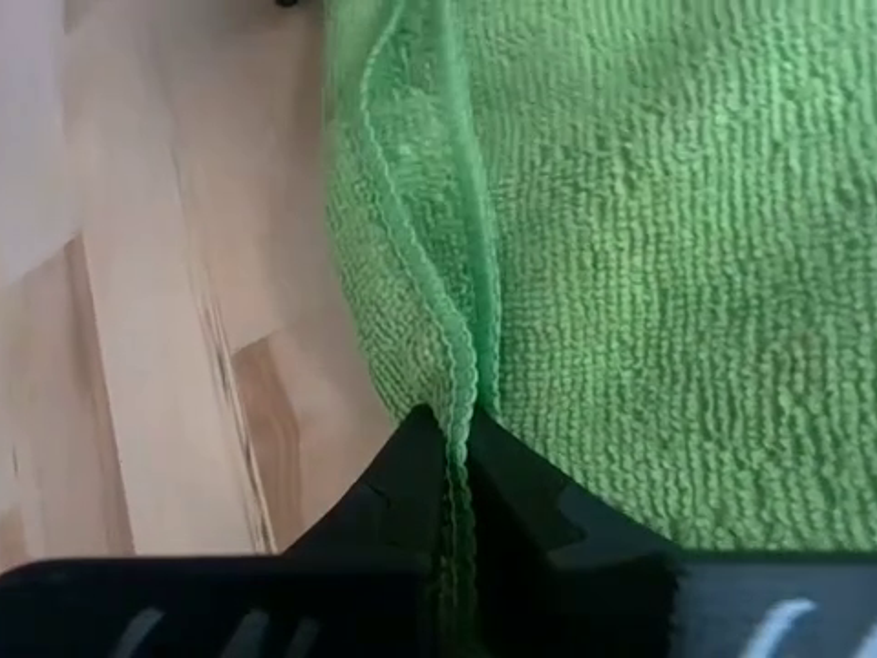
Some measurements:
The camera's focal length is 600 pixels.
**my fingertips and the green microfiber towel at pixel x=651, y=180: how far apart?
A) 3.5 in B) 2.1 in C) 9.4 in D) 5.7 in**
B

